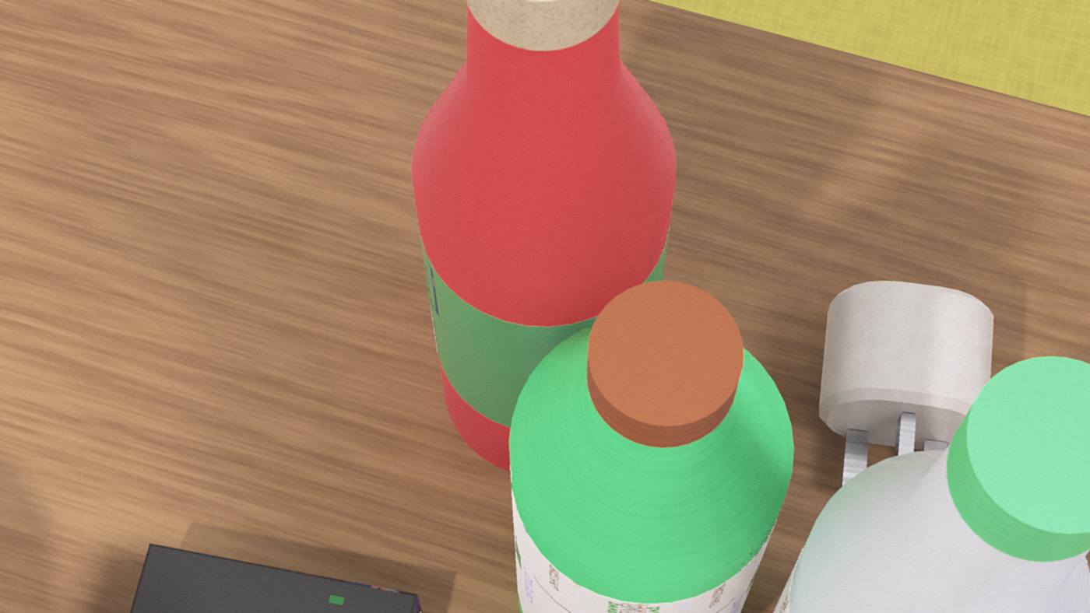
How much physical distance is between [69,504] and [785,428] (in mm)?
230

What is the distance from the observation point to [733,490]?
0.390 m

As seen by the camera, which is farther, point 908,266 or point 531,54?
point 908,266

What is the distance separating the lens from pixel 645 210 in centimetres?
41.2

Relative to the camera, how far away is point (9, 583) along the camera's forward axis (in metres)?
0.530

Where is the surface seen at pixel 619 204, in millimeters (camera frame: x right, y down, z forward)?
(16, -22, 404)

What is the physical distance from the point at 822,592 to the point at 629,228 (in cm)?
8.9

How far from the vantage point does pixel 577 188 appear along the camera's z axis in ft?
1.293

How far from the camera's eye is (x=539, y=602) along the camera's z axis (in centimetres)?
46.5

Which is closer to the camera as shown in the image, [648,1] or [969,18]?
[648,1]

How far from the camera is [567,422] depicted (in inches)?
15.30

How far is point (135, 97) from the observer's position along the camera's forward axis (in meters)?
0.590

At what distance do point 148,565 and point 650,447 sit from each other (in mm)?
185

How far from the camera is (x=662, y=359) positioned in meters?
0.361

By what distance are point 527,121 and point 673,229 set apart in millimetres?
202

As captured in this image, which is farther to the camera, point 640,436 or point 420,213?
point 420,213

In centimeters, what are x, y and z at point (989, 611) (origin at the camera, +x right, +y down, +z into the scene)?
(8.1, 5.5, 34.1)

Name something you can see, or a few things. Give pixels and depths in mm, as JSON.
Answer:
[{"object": "plug", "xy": [901, 366], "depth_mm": 511}]
